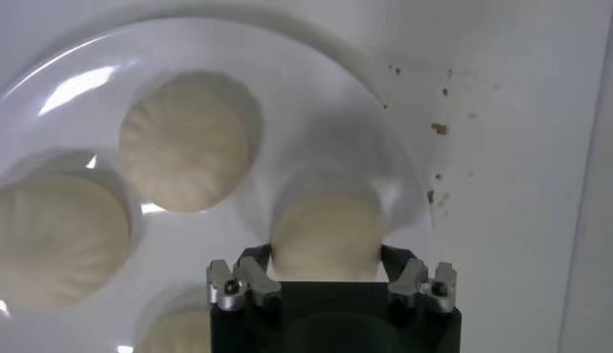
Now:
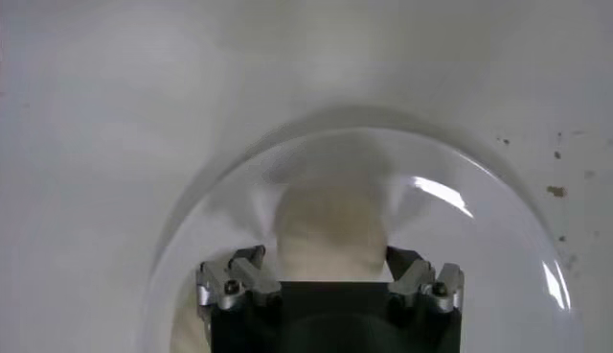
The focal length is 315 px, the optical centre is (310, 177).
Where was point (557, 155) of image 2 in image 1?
[445, 93]
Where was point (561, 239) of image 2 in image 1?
[437, 177]
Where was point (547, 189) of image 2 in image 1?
[431, 126]
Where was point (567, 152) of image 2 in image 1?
[454, 91]
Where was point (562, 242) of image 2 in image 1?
[438, 180]
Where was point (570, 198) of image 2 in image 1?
[452, 136]
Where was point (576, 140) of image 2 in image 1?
[464, 79]
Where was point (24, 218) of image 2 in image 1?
out of view
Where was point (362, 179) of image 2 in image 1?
[235, 89]
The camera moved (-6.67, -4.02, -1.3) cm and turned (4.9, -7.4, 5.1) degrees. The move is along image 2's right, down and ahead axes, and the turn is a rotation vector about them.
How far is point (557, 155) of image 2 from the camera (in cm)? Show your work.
Same point in image 1: (445, 93)
Lens distortion: small
With the camera's turn undone = (445, 93) rotated by (-4.9, 7.4, -5.1) degrees = (485, 103)
Shift in x = 485 - 557 = -72 px
Pixels from centre = 485 - 310 = 175 px
Depth = (focal length * move right - pixels from centre * move ahead) / shift = (315 * (-6.67) - 175 * (-1.3)) / (-72) = (-2101.05 - (-227.5)) / (-72) = -1873.55 / (-72) = 26.0 cm
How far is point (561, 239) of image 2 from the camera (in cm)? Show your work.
Same point in image 1: (437, 177)
Lens distortion: small
With the camera's turn undone = (437, 177) rotated by (-4.9, 7.4, -5.1) degrees = (488, 191)
Shift in x = 488 - 561 = -73 px
Pixels from centre = 488 - 310 = 178 px
Depth = (focal length * move right - pixels from centre * move ahead) / shift = (315 * (-6.67) - 178 * (-1.3)) / (-73) = (-2101.05 - (-231.4)) / (-73) = -1869.65 / (-73) = 25.6 cm
